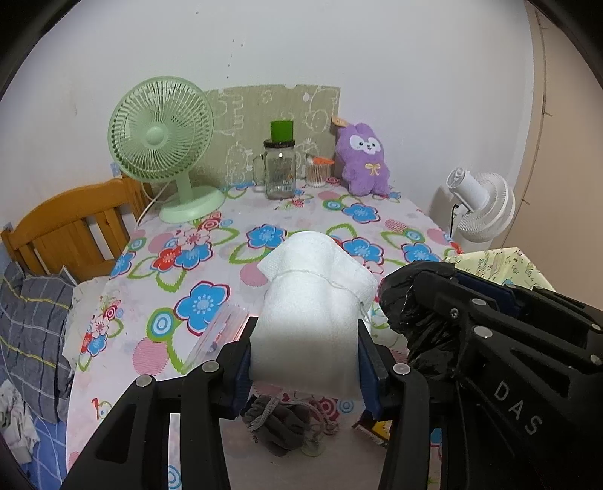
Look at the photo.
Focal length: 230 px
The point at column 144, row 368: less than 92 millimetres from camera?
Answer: no
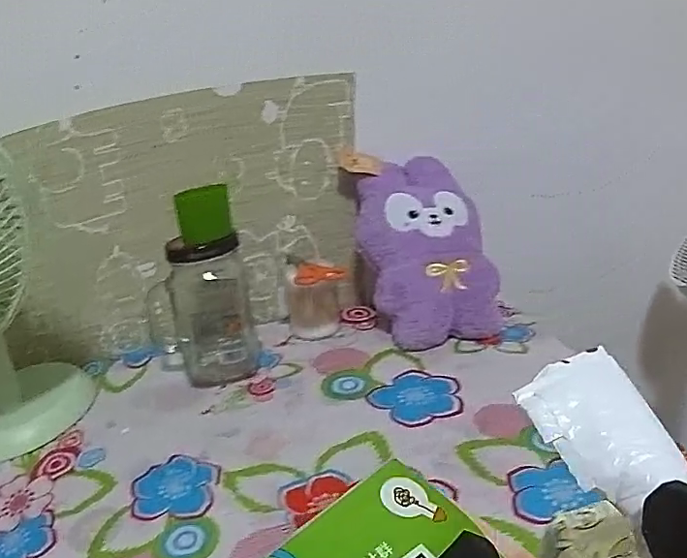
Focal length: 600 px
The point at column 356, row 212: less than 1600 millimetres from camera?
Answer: yes
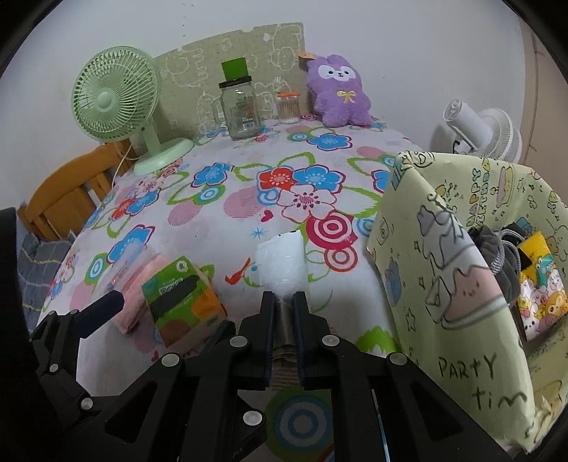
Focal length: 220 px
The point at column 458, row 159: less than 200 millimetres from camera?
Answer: yes
